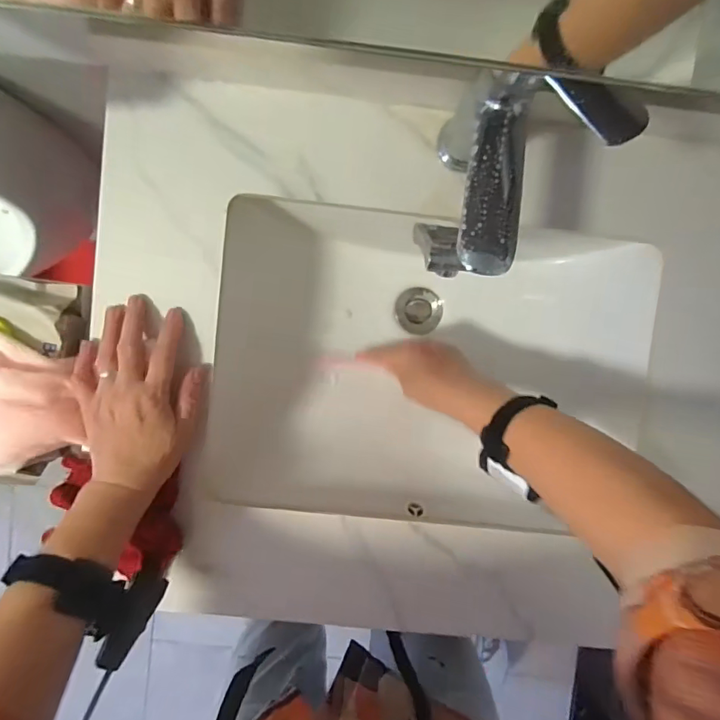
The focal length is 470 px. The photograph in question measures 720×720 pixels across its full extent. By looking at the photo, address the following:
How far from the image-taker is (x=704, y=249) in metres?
0.480

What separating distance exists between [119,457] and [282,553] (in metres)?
0.187

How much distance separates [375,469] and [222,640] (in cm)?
37.0

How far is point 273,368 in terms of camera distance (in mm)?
599

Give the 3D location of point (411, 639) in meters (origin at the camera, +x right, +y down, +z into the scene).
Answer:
(0.061, 0.331, 0.562)

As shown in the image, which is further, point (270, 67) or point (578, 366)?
point (578, 366)

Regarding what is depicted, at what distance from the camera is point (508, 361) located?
2.020ft

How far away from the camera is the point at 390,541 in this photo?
478mm

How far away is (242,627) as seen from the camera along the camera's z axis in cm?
73.6

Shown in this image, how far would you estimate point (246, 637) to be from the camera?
72.5cm

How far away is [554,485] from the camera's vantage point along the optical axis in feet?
1.160

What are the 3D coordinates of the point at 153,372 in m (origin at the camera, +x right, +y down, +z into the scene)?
(-0.183, 0.011, 0.421)

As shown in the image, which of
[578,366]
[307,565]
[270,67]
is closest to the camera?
[270,67]

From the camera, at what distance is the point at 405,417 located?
1.967ft

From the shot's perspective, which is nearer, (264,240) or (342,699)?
(342,699)

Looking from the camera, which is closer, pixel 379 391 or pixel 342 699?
pixel 342 699

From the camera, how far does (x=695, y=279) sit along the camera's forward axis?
48.0 cm

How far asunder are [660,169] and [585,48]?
0.147m

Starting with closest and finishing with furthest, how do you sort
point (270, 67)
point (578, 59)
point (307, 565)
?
point (578, 59) → point (270, 67) → point (307, 565)

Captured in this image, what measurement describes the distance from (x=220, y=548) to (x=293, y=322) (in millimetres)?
271

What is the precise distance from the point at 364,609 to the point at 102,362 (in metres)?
0.357

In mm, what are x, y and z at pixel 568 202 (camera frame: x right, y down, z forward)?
(201, -152, 457)

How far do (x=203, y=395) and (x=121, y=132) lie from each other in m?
0.256
